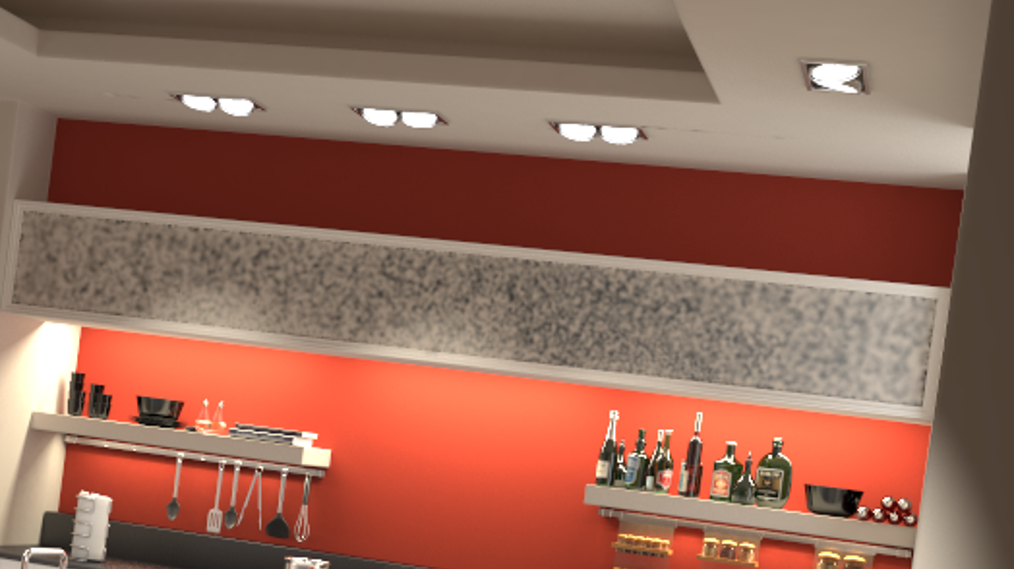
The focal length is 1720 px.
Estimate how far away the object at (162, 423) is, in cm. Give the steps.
Edges: (134, 420), (182, 424)
Physical size: about 22.5 cm
Apparent size = sqrt((182 - 134)^2 + (424 - 420)^2) = 48 px
Depth = focal length * physical size / apparent size = 1720 * 22.5 / 48 = 806.2 cm
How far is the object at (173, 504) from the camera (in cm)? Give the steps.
Edges: (218, 460), (218, 534)
Physical size: about 35.2 cm
Apparent size = 534 - 460 = 74 px
Depth = focal length * physical size / apparent size = 1720 * 35.2 / 74 = 818.2 cm
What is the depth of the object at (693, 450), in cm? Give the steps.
Edges: (698, 412), (687, 497)
Physical size: about 36.7 cm
Apparent size = sqrt((698 - 687)^2 + (497 - 412)^2) = 86 px
Depth = focal length * physical size / apparent size = 1720 * 36.7 / 86 = 734.0 cm
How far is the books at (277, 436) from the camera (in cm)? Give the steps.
Edges: (230, 428), (314, 440)
Physical size: about 39.2 cm
Apparent size = sqrt((314 - 230)^2 + (440 - 428)^2) = 85 px
Depth = focal length * physical size / apparent size = 1720 * 39.2 / 85 = 793.2 cm
